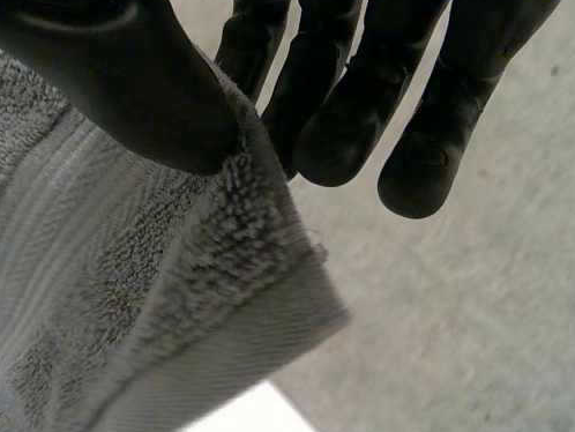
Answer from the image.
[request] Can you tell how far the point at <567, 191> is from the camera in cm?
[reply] 59.3 centimetres
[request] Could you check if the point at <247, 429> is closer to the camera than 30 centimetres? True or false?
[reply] false
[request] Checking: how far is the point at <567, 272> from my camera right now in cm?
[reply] 59.7 centimetres
